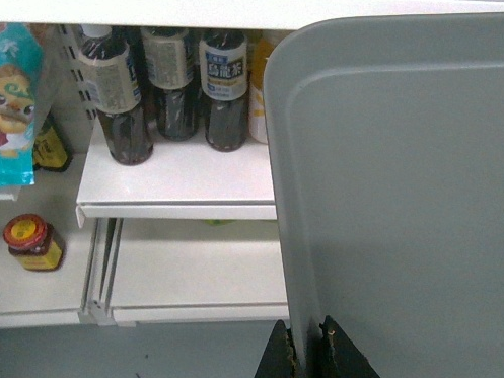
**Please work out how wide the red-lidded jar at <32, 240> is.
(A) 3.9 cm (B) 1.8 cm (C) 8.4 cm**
(C)

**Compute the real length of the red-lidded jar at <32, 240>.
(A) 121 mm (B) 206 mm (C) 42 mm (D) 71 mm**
(A)

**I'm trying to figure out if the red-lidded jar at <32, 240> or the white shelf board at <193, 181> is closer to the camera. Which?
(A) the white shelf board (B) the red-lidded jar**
(A)

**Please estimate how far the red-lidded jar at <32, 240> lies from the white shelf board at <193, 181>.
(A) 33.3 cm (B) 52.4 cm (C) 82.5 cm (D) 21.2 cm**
(A)

